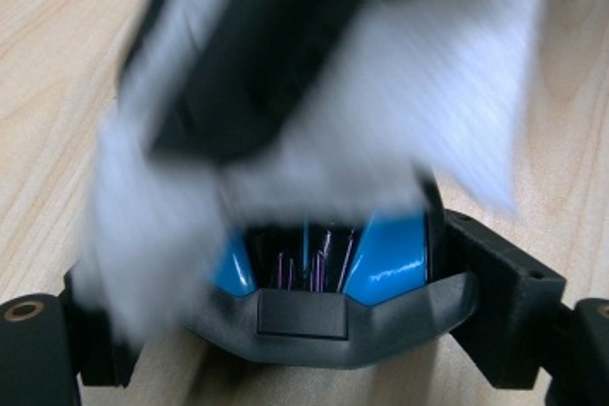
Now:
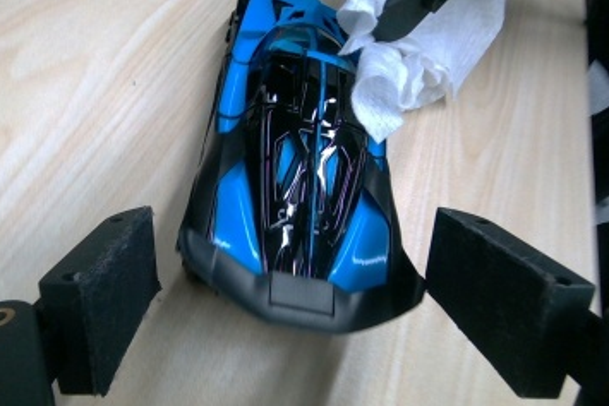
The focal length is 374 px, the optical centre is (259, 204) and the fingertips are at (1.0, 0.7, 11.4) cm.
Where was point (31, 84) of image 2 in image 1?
[12, 122]
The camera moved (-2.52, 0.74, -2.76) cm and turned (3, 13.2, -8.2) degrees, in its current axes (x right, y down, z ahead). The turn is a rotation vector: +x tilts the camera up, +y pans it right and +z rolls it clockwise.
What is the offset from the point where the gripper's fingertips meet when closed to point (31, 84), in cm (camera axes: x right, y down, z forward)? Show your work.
Match in image 1: (12, 122)
Lens distortion: small
Corrected for the turn = (12, 122) rotated by (-3, -13.2, 8.2) degrees = (-114, 80)
Parallax in x = -114 − 31 = -145 px
Pixels from centre = -114 − 259 = -373 px
Depth = (focal length × move right − pixels from centre × move ahead) ÷ parallax = (374 × (-2.52) − (-373) × (-2.76)) ÷ (-145) = (-942.48 − 1029.48) ÷ (-145) = -1971.96 ÷ (-145) = 13.6 cm
Right of the camera = (x − centre x) × depth ÷ focal length = (31 − 259) × 13.6 ÷ 374 = -8.3 cm
Down from the camera = (y − centre y) × depth ÷ focal length = (84 − 204) × 13.6 ÷ 374 = -4.4 cm
Offset = (right, down, depth) − fingertips = (-8.3, -4.4, 13.6) − (1.0, 0.7, 11.4) = (-9.3, -5.1, 2.2) cm
Would closing now pinch that exact spot? no
